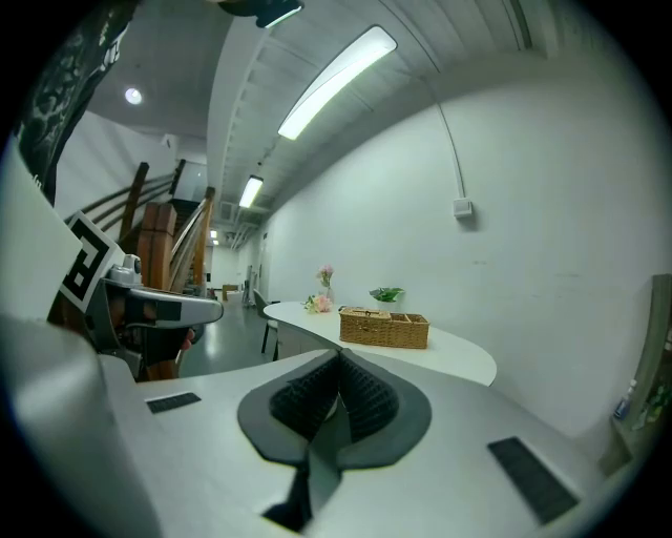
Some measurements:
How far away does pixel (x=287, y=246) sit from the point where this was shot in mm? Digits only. 2359
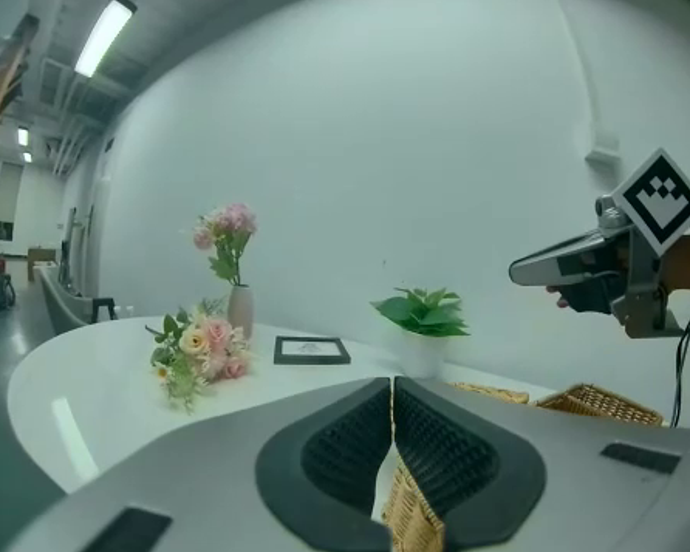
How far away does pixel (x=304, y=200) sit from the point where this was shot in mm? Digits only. 678
